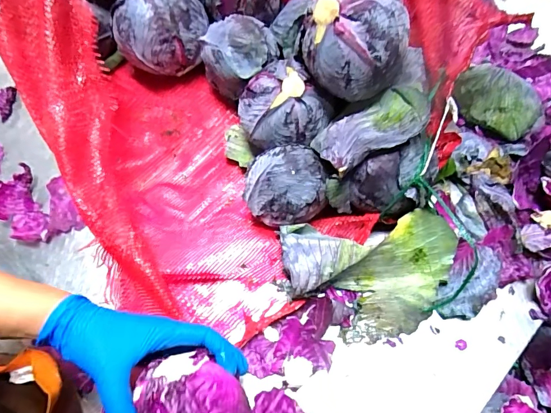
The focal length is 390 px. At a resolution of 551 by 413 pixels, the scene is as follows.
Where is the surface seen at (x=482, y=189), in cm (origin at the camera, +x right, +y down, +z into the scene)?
(29.7, -2.5, 55.6)

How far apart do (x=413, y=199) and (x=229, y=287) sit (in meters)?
0.273

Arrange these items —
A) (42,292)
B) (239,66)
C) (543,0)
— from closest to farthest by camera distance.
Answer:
(42,292)
(239,66)
(543,0)

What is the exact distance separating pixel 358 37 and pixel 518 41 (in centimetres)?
41.3

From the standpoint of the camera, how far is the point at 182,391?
334 mm

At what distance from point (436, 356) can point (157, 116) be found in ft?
1.851

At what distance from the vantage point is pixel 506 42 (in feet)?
2.183

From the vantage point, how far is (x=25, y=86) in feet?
1.792

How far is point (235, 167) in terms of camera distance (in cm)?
61.8

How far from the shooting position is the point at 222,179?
61.3 cm

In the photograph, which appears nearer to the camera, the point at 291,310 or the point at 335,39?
the point at 335,39

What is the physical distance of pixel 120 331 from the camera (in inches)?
14.63

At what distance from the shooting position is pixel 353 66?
46.5 cm

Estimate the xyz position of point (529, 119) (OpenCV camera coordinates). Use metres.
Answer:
(0.378, -0.129, 0.578)

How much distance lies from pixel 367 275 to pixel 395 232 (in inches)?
2.82

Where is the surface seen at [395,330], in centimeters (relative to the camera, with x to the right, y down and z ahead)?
(15.6, 16.0, 50.2)

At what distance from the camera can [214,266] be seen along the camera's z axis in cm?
52.8

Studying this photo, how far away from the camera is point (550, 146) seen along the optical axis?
0.540 m

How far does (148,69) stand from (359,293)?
0.489 m

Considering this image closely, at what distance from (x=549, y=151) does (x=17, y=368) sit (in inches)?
27.71

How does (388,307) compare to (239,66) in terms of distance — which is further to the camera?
(239,66)

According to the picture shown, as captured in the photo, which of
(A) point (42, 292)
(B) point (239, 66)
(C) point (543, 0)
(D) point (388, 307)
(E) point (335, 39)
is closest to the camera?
(A) point (42, 292)

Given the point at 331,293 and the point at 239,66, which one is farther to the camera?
the point at 239,66
